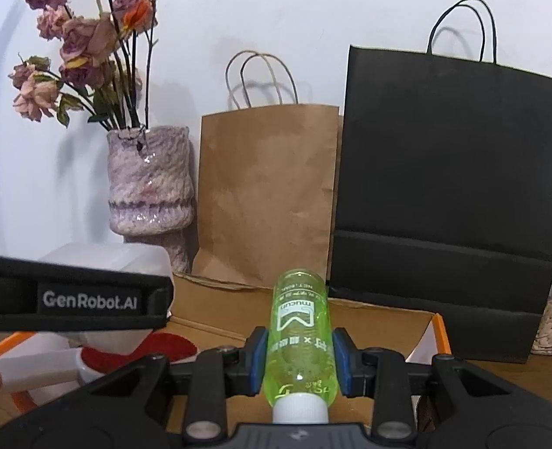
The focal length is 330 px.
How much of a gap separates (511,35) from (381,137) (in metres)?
0.283

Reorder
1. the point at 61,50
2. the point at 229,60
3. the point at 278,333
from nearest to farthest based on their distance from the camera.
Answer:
the point at 278,333
the point at 61,50
the point at 229,60

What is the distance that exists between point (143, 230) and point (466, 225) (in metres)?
0.391

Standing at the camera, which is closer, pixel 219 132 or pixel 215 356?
pixel 215 356

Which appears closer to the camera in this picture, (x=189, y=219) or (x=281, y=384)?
(x=281, y=384)

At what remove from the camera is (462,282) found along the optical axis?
29.3cm

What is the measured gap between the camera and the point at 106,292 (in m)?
0.085

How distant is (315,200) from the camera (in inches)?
14.88

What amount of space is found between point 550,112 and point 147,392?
1.256ft

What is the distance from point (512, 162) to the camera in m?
0.256

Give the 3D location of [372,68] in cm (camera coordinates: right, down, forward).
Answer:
(9.5, -16.3, 29.8)

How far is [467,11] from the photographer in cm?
32.0

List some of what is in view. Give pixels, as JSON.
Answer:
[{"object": "green transparent bottle", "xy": [300, 336]}]

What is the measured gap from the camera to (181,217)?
444 mm

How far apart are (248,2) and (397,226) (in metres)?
0.406

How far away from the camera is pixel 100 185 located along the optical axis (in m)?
0.598

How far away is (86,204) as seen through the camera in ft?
2.046

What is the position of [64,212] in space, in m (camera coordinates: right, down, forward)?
(-0.508, -0.042, 0.660)
